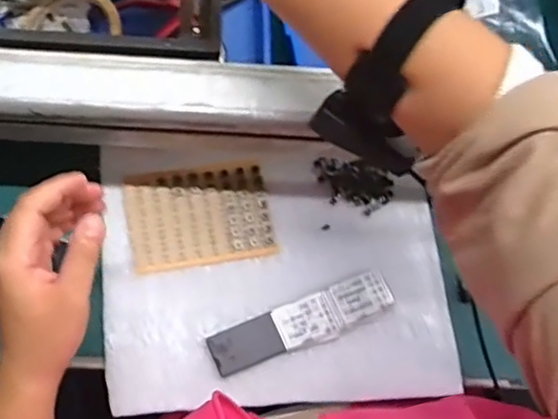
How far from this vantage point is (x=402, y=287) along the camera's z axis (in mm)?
538

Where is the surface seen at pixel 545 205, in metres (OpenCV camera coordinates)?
(0.116, -0.001, 0.292)

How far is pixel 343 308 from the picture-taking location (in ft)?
1.68

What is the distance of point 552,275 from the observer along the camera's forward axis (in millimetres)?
295

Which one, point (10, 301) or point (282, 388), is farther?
point (282, 388)

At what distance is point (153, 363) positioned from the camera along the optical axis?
1.575 feet

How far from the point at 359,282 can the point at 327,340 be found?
0.06m

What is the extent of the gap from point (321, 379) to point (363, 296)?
0.250 ft

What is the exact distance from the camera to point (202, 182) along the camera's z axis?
21.10 inches

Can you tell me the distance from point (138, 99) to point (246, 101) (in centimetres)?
7.8

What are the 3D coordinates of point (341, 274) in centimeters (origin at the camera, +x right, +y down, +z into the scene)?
(5.1, 5.5, 53.1)

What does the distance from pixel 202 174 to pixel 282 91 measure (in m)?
0.12

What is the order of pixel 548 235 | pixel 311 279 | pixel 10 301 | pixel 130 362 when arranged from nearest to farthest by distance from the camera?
pixel 548 235, pixel 10 301, pixel 130 362, pixel 311 279

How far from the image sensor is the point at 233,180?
53.9cm

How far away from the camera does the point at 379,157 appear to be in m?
0.39

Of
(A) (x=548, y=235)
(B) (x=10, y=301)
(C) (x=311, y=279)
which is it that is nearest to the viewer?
(A) (x=548, y=235)

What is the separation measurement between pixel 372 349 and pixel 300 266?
89 millimetres

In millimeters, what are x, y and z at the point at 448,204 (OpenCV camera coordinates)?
(89, -2, 345)

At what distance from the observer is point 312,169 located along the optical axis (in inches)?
21.62

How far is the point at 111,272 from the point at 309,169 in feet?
0.63

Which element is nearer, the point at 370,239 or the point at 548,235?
the point at 548,235

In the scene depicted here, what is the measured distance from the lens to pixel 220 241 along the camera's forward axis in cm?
51.7

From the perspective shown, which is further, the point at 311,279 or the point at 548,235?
the point at 311,279
